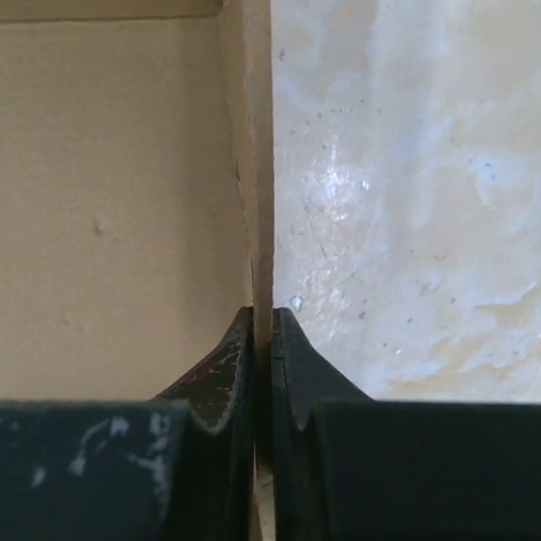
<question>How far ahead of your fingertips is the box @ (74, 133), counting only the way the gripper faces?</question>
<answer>1.9 inches</answer>
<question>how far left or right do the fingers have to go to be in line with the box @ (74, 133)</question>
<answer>Left 2.3 inches</answer>
